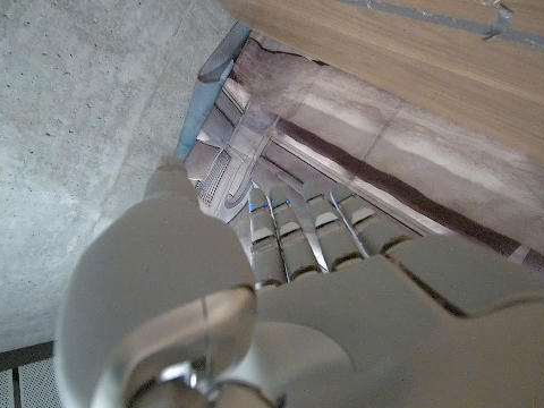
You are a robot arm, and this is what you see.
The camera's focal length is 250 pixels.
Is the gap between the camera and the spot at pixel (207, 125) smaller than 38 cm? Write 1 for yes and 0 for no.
0
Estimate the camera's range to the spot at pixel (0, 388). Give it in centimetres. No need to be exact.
93 cm
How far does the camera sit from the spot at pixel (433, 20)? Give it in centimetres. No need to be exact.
32 cm
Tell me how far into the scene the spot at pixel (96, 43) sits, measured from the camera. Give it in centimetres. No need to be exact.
70 cm
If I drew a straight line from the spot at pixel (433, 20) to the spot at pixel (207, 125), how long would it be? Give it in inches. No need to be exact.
30 in
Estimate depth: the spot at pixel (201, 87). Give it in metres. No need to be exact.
0.92 m
